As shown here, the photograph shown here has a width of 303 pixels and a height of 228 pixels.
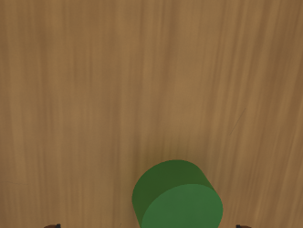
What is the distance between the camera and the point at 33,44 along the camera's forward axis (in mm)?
173

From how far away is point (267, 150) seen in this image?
0.238 m

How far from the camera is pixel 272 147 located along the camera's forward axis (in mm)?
238

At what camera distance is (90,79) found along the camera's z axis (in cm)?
18.7

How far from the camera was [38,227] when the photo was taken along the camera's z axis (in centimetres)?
21.7

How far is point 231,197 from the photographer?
24.7 cm

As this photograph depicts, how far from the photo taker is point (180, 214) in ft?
0.680

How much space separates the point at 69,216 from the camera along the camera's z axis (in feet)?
0.721

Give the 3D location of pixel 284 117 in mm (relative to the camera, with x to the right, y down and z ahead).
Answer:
(84, 2, 231)

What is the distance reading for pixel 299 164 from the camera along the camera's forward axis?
25.1cm
